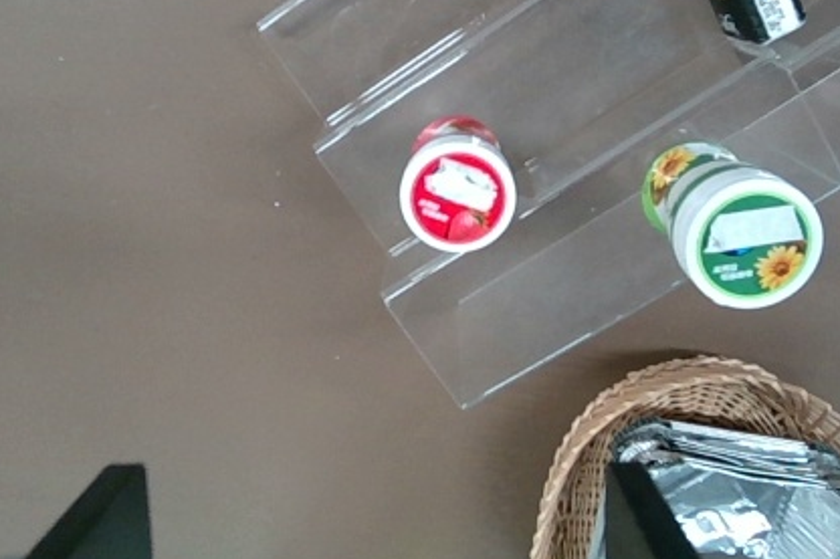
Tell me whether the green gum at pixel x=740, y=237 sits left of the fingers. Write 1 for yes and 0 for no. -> 0
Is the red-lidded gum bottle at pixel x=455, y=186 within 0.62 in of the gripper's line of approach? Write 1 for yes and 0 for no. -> 0
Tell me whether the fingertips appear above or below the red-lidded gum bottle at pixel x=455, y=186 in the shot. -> The fingertips appear below the red-lidded gum bottle at pixel x=455, y=186 in the shot.
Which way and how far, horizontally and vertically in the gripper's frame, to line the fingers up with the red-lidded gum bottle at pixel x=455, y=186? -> Move 21 mm right and 32 mm up.
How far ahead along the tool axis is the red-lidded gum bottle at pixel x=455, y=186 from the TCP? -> Around 218 mm forward.
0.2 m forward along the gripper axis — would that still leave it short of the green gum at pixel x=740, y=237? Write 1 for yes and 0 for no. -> 0
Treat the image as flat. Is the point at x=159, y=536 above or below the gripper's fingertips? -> In the image, the point at x=159, y=536 is below the gripper's fingertips.
